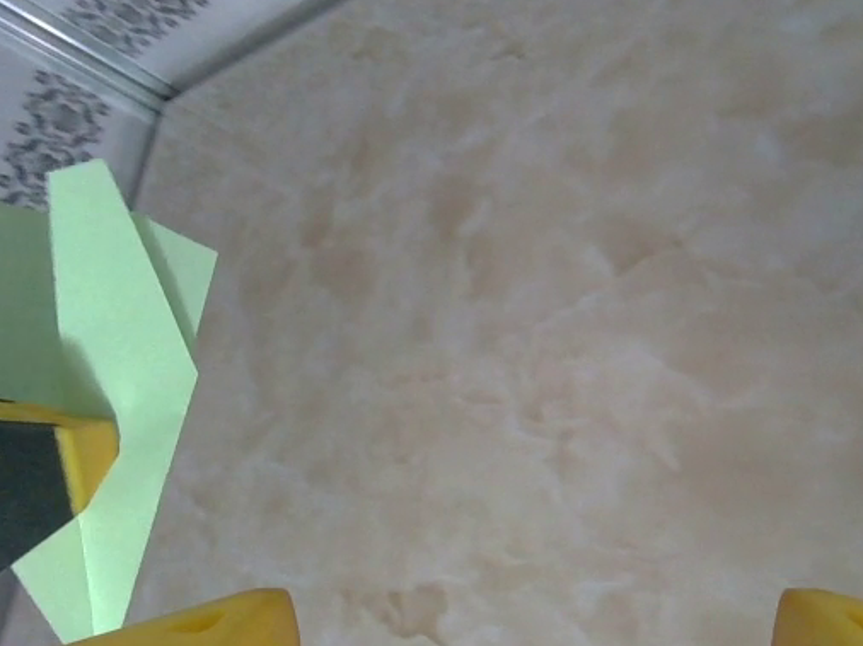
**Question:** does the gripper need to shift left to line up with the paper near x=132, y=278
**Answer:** yes

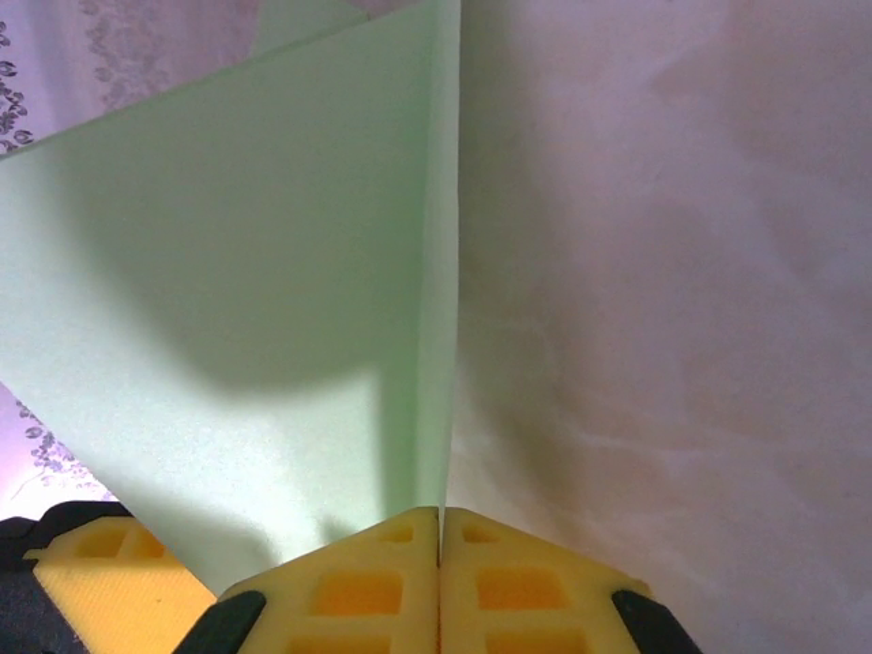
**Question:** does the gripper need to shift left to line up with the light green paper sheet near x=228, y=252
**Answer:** yes

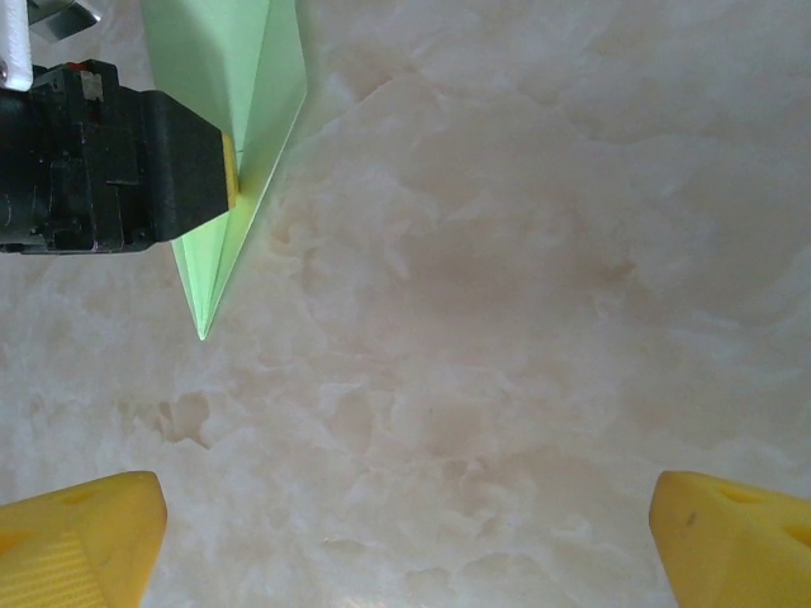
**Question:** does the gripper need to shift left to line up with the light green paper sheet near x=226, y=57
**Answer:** yes

